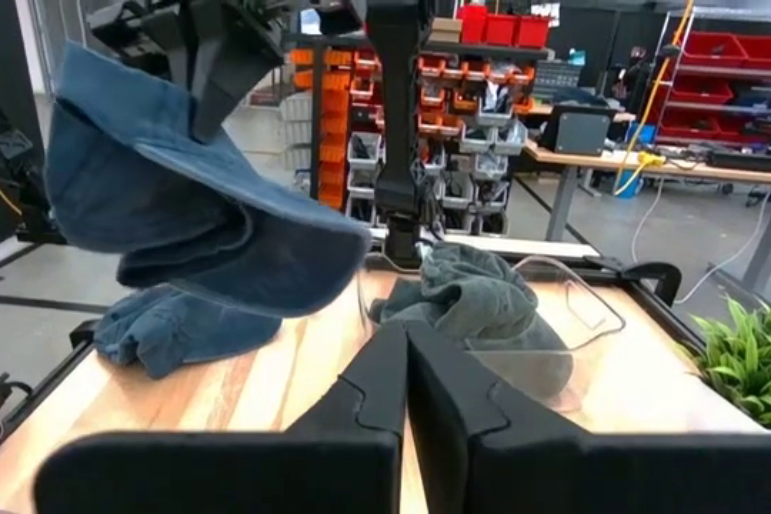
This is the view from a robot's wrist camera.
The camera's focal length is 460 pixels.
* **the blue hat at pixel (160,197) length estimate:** 18 cm
